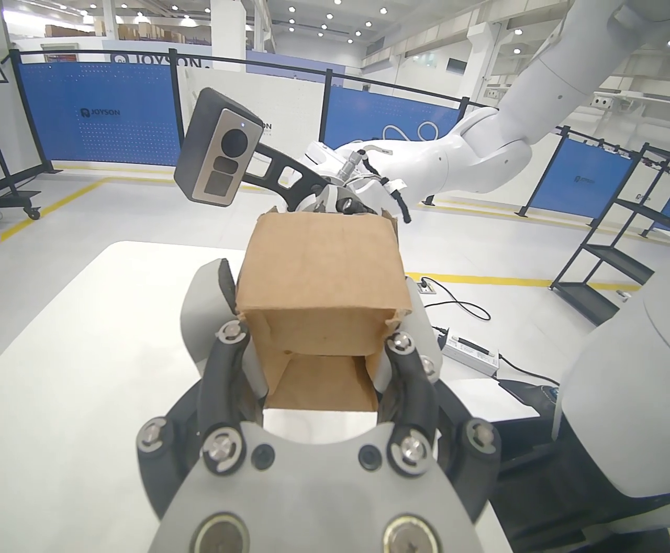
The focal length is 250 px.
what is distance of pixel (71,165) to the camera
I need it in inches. ~100.3 inches.
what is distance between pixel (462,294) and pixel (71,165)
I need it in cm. ~403.9 centimetres.
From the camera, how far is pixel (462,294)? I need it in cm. ~167.6 centimetres.
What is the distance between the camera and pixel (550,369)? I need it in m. ~1.229 metres.
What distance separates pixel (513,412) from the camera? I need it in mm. ~606 millimetres.
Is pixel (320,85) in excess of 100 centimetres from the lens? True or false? True.
